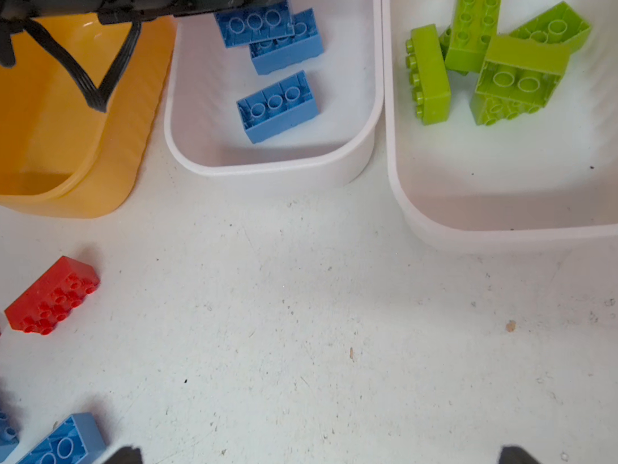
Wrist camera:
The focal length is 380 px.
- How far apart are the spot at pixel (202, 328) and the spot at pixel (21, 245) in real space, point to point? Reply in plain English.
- It comes to 8.3 inches.
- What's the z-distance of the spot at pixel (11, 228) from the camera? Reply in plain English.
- Around 15.0 inches.
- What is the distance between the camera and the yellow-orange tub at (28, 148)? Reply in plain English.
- About 15.9 inches.
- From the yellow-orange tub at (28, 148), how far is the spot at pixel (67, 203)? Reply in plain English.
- roughly 5.6 inches
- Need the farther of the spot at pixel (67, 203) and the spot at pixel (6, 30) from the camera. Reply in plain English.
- It would be the spot at pixel (67, 203).
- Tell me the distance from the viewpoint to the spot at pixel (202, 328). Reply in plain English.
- Maybe 11.9 inches.
